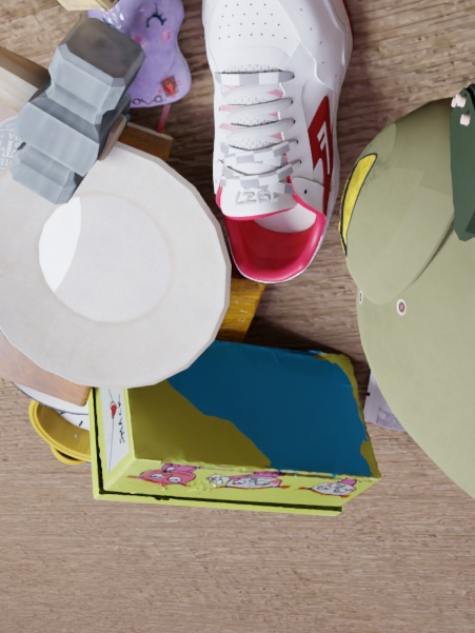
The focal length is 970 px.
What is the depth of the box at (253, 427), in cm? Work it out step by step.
Endpoints: (90, 418), (369, 438)
Physical size ≈ 22.6 cm
Apparent size = √((369 - 90)² + (438 - 418)²) = 280 px
Depth = focal length · physical size / apparent size = 970 · 22.6 / 280 = 78.3 cm
